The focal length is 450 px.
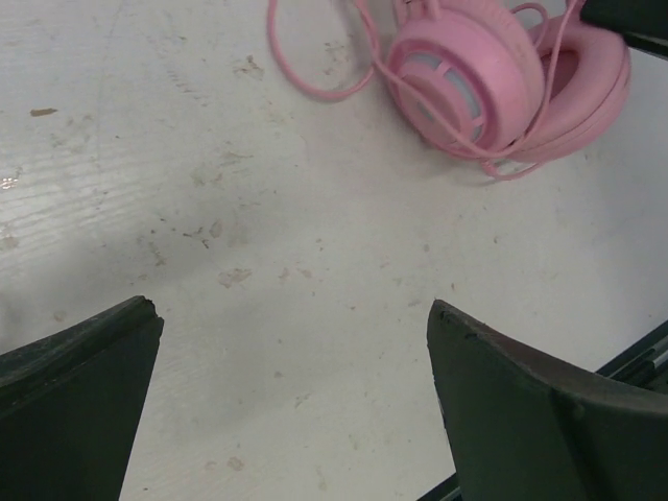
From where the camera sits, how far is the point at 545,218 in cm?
43.4

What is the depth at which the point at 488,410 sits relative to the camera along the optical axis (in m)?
0.097

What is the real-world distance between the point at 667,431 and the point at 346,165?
0.287 metres

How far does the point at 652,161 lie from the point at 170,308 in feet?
1.759

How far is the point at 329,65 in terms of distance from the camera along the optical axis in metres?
0.316

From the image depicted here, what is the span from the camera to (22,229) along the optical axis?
0.744 feet

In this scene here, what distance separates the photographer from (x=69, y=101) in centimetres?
23.6

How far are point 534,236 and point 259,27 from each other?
301 millimetres

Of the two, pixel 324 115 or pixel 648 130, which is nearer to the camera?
pixel 324 115

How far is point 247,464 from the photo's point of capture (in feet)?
0.966

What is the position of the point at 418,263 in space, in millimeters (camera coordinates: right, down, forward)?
(65, 10, 360)

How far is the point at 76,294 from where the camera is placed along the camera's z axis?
241mm

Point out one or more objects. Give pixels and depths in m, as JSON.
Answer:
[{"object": "pink headphones", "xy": [481, 84], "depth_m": 0.265}]

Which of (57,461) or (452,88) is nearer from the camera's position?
(57,461)

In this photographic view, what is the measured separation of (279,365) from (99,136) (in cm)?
18.1

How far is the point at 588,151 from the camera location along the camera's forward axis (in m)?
0.464

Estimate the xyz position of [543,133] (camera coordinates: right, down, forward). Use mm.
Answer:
(136, -76, 303)

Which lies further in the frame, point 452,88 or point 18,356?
point 452,88
